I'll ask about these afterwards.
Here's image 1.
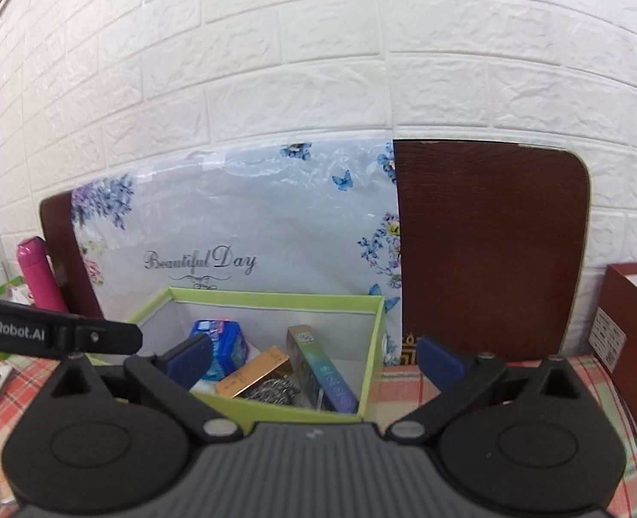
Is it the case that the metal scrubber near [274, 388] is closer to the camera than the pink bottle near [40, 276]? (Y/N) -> Y.
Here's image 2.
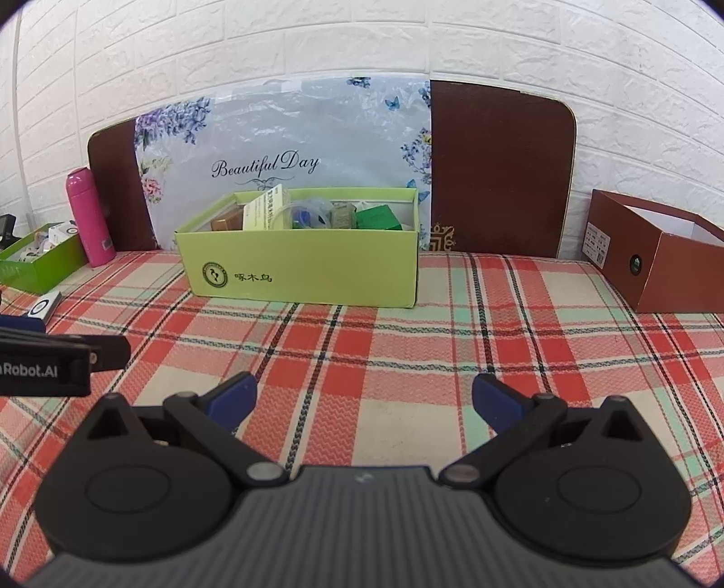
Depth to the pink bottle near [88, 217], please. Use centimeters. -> 47.1
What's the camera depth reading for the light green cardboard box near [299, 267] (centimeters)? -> 34.8
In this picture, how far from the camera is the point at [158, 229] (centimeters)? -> 52.8
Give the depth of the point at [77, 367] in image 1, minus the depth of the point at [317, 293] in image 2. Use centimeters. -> -29.7
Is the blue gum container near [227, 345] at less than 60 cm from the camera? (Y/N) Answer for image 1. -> Y.
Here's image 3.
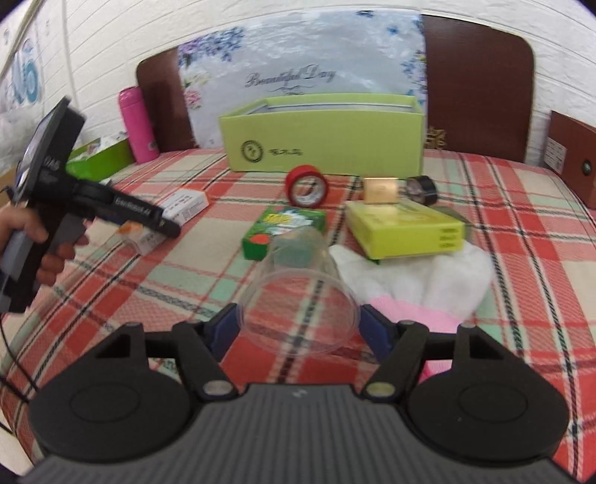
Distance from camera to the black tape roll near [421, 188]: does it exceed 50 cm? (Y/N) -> N.
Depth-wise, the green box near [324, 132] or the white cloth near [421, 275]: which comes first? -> white cloth
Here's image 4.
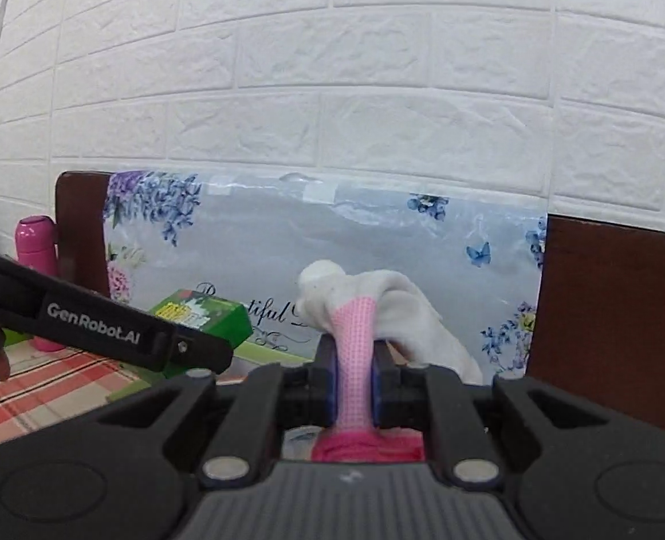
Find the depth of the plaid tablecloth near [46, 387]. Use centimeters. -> 43.3
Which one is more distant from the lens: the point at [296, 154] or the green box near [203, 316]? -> point at [296, 154]
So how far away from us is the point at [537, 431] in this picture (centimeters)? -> 6.4
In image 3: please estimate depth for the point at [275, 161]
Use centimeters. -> 37.8
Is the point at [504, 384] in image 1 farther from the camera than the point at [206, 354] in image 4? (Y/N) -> N.
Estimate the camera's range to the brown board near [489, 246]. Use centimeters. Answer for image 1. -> 28.3
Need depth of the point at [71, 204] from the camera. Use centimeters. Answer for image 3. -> 17.6
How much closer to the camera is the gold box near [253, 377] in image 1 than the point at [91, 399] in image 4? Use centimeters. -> 12.9
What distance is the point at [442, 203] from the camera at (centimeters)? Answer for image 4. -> 31.9
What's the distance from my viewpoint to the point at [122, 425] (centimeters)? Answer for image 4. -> 7.1
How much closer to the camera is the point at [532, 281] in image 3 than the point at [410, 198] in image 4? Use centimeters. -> 15.1
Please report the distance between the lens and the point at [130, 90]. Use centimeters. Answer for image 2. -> 41.6
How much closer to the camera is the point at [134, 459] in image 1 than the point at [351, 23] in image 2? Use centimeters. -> 31.4
